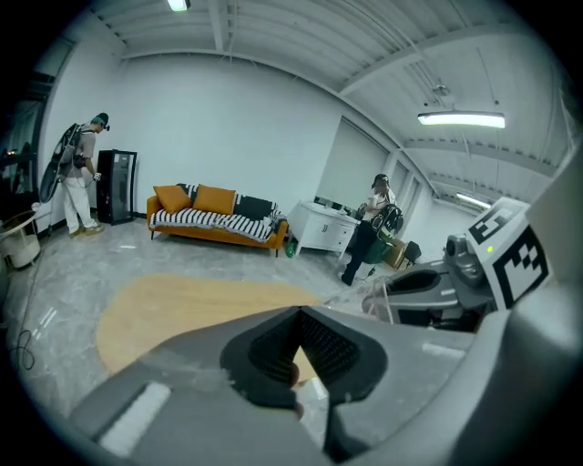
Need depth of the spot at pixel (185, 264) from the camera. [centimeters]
114.0
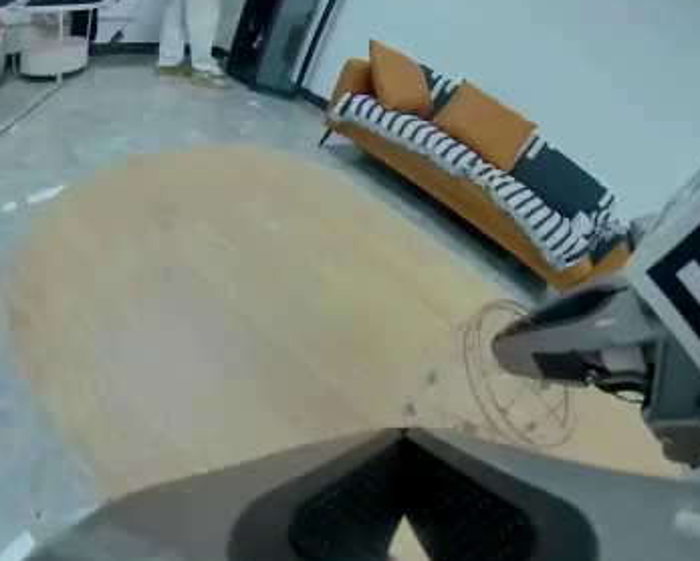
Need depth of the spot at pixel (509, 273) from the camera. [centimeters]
147.8
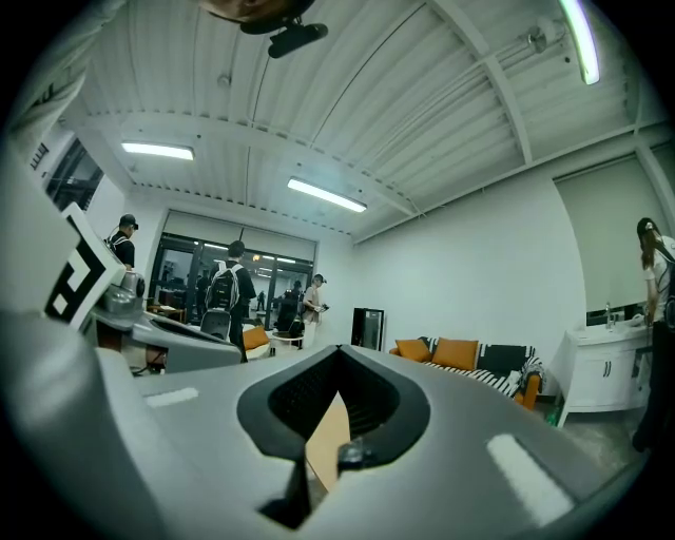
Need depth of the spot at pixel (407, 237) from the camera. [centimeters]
272.4
